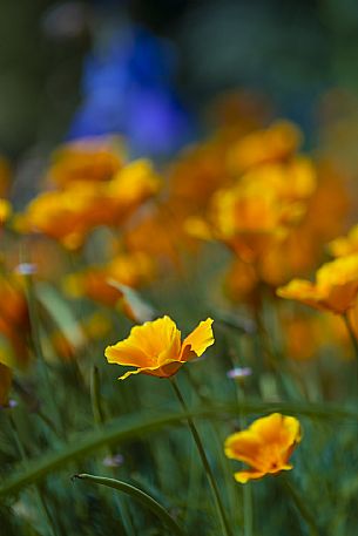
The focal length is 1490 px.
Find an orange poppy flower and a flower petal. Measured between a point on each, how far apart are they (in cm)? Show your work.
Orange poppy flower: at (160, 347), depth ≈ 73.9 cm
Flower petal: at (197, 340), depth ≈ 73.4 cm
Difference across the image ≈ 1.9 cm
Depth difference = 73.9 - 73.4 = 0.5 cm
Total distance = √(difference across the image² + depth difference²) = √(1.9² + 0.5²) = 2.0 cm
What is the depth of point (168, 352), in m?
0.717
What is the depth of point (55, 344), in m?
0.996
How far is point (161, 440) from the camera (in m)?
0.965
